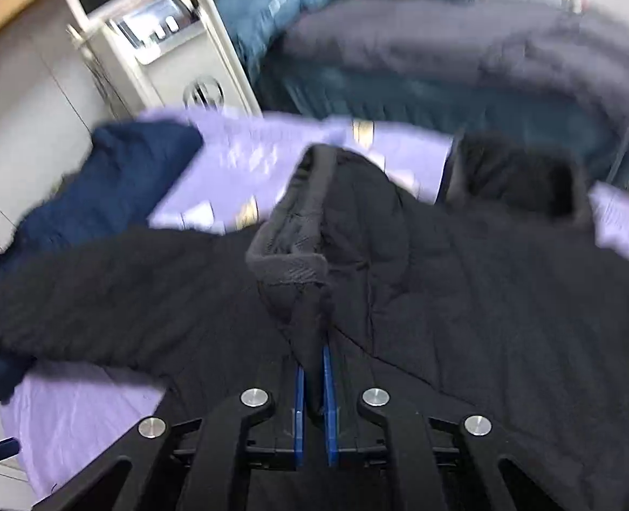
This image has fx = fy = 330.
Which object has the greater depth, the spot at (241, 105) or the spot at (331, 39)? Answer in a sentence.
The spot at (241, 105) is more distant.
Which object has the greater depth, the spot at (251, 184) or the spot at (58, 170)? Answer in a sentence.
The spot at (58, 170) is more distant.
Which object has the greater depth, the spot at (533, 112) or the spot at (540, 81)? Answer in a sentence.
The spot at (533, 112) is more distant.
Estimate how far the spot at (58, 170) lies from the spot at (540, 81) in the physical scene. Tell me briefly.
About 174 cm, straight-line.
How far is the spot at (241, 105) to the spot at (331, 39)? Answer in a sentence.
I'd say 37 cm.
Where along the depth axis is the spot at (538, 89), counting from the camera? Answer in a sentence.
Its depth is about 46 cm.
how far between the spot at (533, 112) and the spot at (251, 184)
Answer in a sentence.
My estimate is 56 cm.
